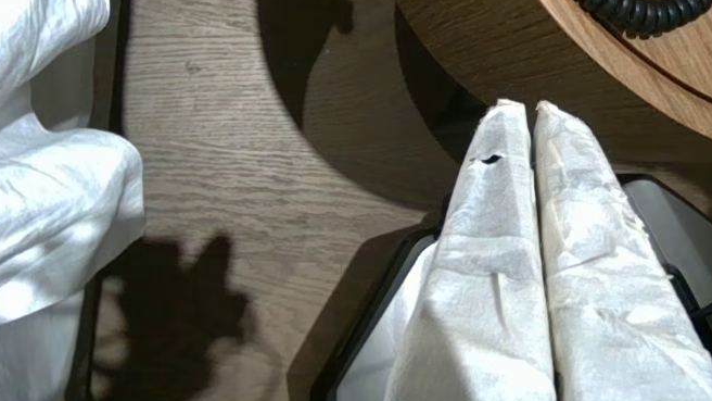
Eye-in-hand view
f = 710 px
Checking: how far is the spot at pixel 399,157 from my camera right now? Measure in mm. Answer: It's roughly 908 millimeters from the lens.
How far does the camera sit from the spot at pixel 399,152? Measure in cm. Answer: Looks like 90.8 centimeters.
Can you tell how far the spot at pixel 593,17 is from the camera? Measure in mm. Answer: 276 millimeters or so.
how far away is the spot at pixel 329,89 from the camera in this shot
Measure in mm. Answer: Estimated at 883 millimeters.
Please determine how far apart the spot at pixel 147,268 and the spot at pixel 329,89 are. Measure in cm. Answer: Around 29.9 centimeters.
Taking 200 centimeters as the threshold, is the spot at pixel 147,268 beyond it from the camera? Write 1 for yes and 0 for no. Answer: 0
